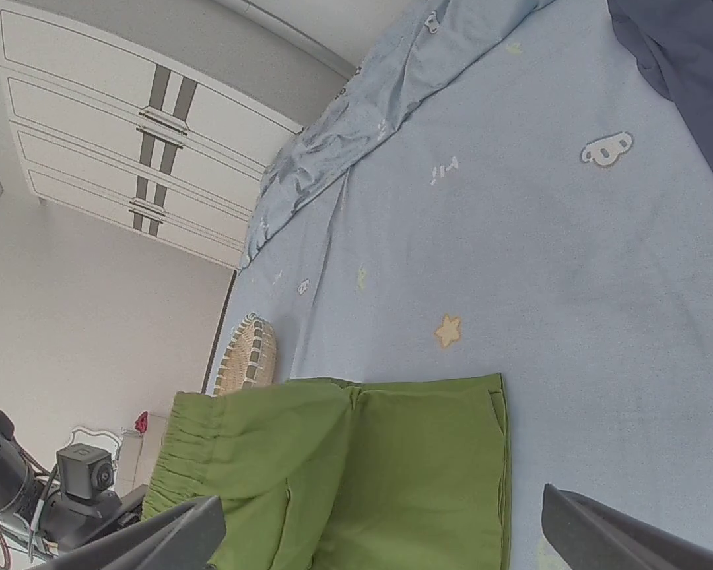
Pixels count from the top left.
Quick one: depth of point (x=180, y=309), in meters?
3.413 m, roughly.
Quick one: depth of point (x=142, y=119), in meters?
1.387 m, roughly.
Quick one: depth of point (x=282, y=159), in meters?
1.290 m, roughly.
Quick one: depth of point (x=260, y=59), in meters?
1.365 m, roughly.
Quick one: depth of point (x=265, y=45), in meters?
1.409 m, roughly.
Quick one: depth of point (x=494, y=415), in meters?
0.252 m, roughly.
